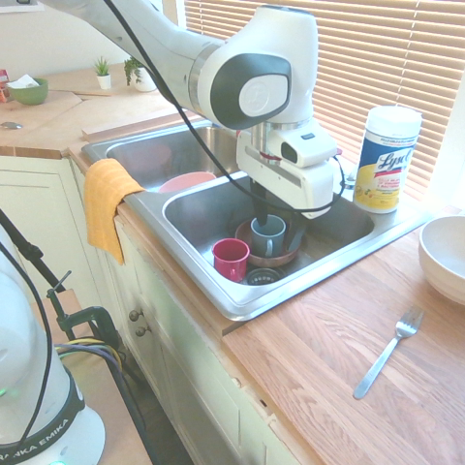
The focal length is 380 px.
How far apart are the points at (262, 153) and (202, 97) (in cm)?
15.3
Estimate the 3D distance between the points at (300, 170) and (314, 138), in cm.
4.9
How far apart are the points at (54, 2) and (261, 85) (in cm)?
20.8
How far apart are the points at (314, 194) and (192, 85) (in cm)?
20.6
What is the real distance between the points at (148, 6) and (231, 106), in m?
0.147
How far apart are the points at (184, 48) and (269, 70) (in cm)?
11.7
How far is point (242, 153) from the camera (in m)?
0.636
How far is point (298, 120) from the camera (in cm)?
50.4
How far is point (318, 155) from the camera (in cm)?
49.5
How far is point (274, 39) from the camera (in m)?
0.432
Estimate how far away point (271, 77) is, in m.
0.425
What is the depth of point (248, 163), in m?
0.630
